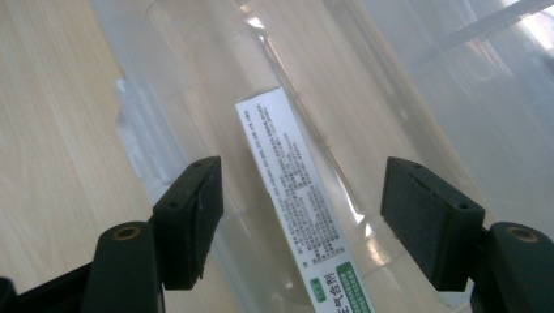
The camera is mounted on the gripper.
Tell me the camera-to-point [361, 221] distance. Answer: 235 millimeters.
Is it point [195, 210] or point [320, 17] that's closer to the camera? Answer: Point [195, 210].
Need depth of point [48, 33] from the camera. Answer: 259 millimeters.
